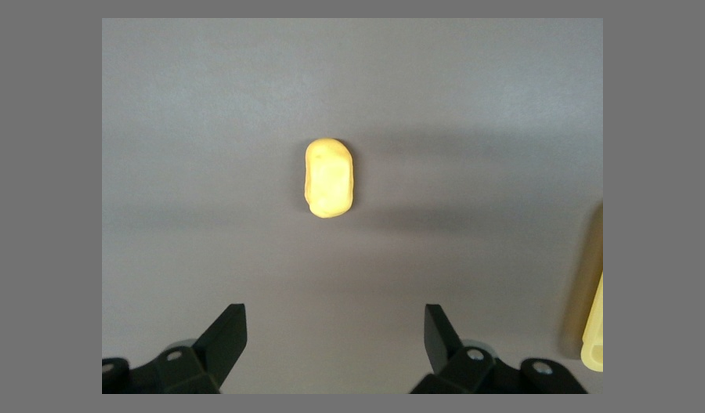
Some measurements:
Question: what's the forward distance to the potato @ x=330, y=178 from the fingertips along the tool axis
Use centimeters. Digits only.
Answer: 16.0

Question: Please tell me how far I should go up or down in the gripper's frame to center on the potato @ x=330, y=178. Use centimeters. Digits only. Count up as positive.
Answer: +8.0

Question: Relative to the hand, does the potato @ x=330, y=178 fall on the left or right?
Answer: left

